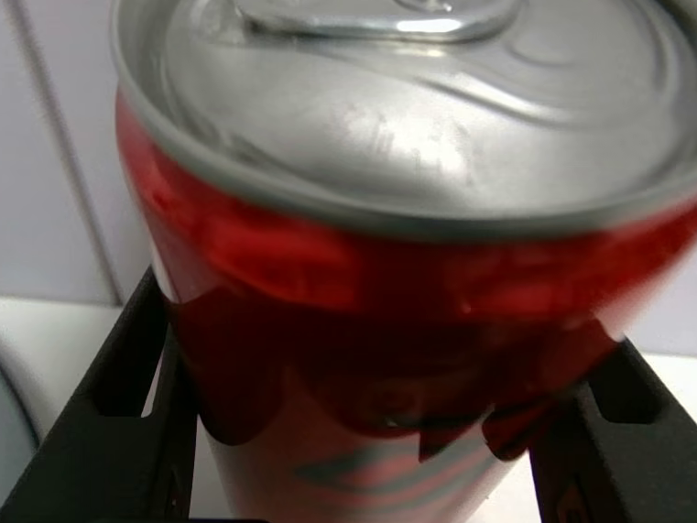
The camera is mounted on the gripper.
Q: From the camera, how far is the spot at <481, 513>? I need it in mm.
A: 189 mm, roughly.
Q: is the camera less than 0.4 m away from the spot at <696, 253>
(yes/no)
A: Yes.
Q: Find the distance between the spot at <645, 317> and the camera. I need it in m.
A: The depth is 0.221 m.
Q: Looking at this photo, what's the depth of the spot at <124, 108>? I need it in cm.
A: It's 15.2 cm away.
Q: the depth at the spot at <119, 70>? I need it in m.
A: The spot at <119, 70> sits about 0.137 m away.
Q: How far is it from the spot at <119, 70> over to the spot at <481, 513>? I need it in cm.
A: Around 16.4 cm.
